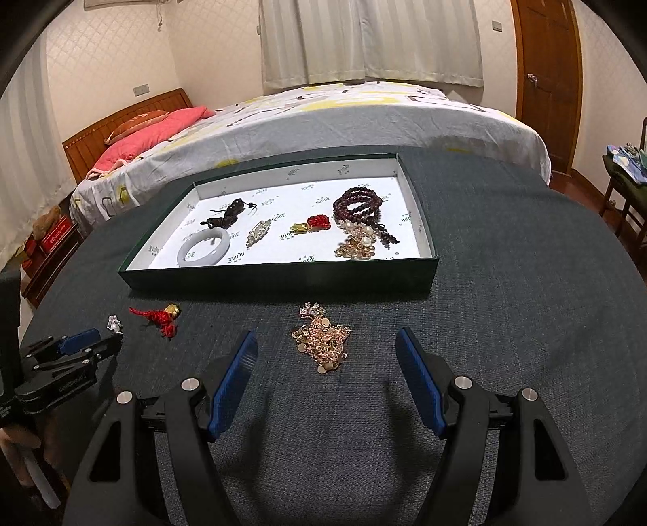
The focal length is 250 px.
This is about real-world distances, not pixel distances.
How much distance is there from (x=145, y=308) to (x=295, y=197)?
0.23m

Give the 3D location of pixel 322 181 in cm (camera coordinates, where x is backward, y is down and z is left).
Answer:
(-33.9, -12.7, 0.6)

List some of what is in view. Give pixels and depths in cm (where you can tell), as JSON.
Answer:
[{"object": "bed", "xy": [324, 117], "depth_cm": 49.0}, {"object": "green tray", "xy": [283, 279], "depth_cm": 18.7}, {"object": "wooden door", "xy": [546, 81]}, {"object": "chair", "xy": [627, 190]}, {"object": "white bangle", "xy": [204, 253]}]

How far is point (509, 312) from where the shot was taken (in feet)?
0.51

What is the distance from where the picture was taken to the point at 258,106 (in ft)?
3.07

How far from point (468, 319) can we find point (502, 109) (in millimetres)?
2216

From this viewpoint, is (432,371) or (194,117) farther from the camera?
(194,117)

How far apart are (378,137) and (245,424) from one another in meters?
0.56

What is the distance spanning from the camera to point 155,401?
0.213 ft

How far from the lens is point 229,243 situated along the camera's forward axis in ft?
0.85

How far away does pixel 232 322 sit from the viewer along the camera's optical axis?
0.625 ft

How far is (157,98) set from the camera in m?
1.32

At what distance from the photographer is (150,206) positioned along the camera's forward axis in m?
0.43

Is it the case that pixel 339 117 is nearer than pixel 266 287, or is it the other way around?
pixel 266 287

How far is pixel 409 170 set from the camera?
35.1cm

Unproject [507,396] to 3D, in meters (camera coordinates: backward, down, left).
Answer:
(-0.064, 0.046, -0.066)

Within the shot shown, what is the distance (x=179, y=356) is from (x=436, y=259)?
214 mm

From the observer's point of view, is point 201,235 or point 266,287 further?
point 201,235
